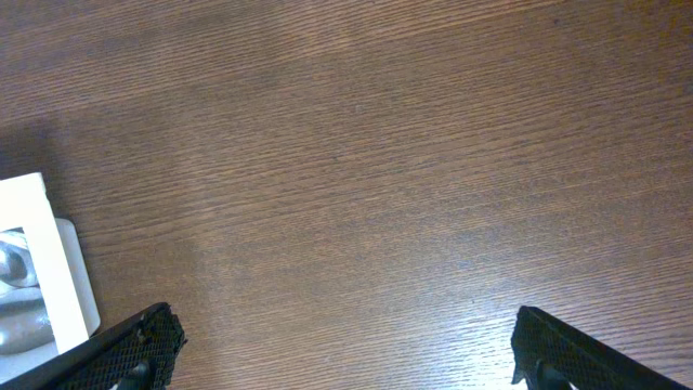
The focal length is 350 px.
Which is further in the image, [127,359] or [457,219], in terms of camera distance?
[457,219]

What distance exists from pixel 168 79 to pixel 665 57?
357mm

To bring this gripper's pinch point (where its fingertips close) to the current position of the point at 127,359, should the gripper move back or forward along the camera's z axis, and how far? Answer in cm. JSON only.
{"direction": "back", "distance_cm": 2.2}

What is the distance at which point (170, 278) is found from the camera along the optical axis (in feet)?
0.86

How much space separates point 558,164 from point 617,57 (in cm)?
8.5

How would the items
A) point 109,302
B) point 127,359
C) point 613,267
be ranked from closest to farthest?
point 127,359, point 613,267, point 109,302

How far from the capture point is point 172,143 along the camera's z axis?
264mm

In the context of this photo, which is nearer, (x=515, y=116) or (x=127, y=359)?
(x=127, y=359)

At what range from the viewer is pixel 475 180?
0.25 meters

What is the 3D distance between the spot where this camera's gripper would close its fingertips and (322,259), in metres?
0.16

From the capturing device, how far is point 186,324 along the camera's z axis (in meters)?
0.26

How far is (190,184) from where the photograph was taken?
0.861ft

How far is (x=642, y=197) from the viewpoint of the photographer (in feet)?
0.79

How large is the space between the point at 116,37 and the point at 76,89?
51 mm

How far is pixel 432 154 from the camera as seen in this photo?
0.25 metres

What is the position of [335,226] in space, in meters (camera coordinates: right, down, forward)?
(-0.006, 0.024, 0.255)

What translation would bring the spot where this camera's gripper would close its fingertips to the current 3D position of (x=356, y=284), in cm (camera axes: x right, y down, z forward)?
(1.0, 3.1, 15.9)

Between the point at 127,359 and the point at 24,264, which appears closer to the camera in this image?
the point at 127,359

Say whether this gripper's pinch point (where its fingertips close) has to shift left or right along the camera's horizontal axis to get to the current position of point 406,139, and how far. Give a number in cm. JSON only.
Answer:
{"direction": "right", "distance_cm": 4.6}

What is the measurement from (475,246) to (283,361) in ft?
0.53

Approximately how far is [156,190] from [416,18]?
0.756 ft

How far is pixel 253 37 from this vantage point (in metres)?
0.26

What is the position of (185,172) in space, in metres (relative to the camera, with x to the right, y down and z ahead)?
(-0.118, -0.016, 0.263)

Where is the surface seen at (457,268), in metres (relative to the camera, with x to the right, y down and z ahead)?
(0.081, 0.053, 0.249)

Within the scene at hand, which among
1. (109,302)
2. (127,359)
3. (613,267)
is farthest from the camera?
(109,302)

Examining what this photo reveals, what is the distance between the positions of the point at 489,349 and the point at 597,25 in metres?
0.24

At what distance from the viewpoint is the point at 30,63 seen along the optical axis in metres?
0.27
